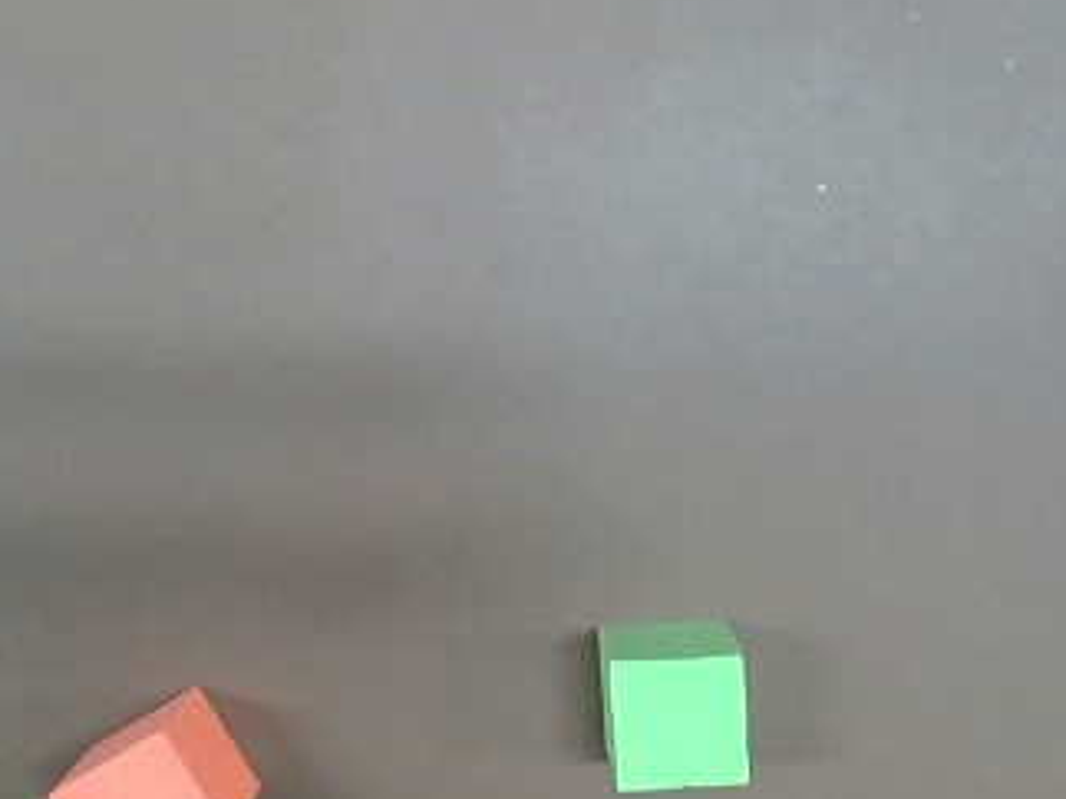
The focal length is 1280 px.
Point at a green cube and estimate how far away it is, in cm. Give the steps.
Position in the image: (674, 704)
Opposite edges: (669, 623), (681, 791)
Span in pixels = sqrt((681 - 669)**2 + (791 - 623)**2) = 168 px
Actual span ~ 7.5 cm
Distance from the camera = focal length * actual span / span in pixels = 1280 * 7.5 / 168 = 57.1 cm
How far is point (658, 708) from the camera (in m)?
0.553
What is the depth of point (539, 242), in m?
0.588
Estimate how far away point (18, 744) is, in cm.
61.6
